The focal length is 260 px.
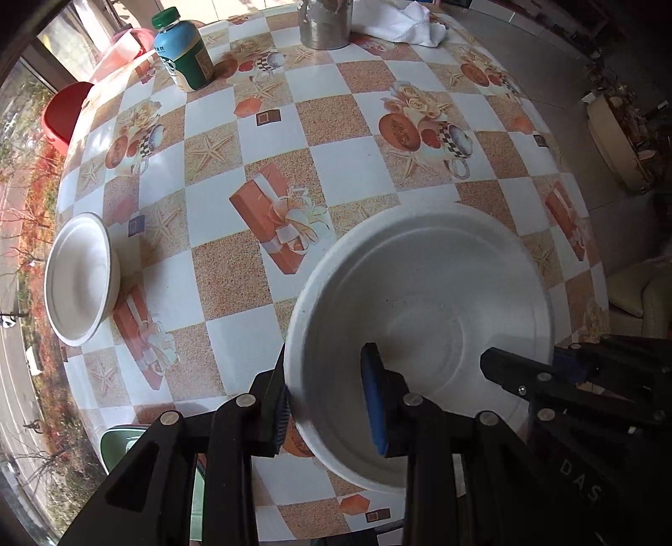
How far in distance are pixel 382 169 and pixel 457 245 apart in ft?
0.410

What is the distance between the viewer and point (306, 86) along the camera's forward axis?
220mm

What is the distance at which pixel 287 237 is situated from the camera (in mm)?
205

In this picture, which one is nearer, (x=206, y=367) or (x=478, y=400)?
(x=478, y=400)

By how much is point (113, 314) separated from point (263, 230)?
0.184 metres

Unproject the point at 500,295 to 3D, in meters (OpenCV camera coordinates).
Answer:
(0.100, 0.005, 0.129)

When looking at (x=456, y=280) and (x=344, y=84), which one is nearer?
(x=456, y=280)

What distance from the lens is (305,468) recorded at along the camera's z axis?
18.8 cm

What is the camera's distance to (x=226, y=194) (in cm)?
20.7

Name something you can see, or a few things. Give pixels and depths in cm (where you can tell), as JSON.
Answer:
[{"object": "bowl", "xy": [80, 277]}, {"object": "bottle", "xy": [185, 59]}, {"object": "tabletop", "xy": [349, 168], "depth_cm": 21.2}]

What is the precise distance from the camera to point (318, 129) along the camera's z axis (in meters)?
0.215

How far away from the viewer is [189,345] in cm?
19.5

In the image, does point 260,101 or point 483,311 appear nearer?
point 483,311

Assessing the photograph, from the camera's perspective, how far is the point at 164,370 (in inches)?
7.58

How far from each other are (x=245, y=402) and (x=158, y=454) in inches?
1.39

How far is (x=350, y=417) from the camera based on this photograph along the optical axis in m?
0.124

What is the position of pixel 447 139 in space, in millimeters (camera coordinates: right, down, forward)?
(123, -153, 218)

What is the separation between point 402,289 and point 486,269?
5.1 centimetres
